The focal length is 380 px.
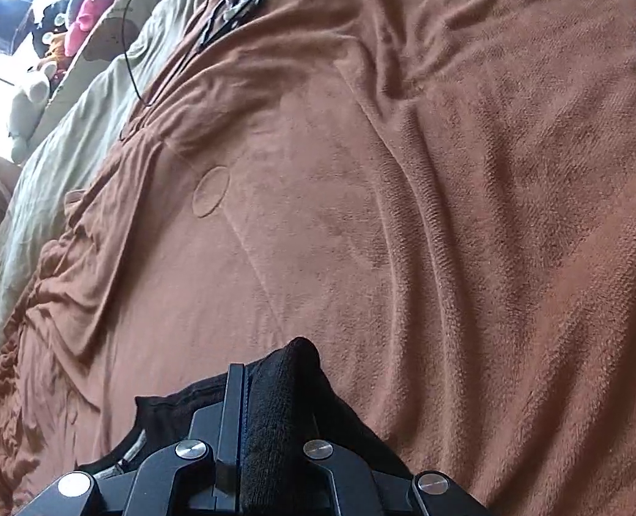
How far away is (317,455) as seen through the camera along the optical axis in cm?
8.3

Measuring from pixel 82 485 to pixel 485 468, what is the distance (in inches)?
6.38

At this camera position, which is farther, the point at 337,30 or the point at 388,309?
the point at 337,30

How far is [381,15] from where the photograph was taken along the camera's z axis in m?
0.293

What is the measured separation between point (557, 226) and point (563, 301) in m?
0.037

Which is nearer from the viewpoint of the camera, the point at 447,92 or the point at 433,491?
the point at 433,491

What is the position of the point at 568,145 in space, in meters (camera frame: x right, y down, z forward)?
(0.138, -0.061, 0.171)

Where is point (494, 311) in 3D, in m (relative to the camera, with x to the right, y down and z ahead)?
(0.087, 0.025, 0.175)

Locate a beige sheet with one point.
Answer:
[86, 113]

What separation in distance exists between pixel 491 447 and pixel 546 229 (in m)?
0.105

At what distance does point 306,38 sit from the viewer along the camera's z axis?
0.343 metres

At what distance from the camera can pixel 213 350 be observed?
31.4 cm

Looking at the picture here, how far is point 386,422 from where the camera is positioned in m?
0.192

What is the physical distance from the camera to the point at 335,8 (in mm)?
322

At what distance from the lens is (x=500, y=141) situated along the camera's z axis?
20.2 cm

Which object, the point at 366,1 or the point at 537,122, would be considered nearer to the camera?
the point at 537,122

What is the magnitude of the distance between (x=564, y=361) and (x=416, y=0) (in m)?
0.294

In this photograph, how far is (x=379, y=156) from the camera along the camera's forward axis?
265 millimetres
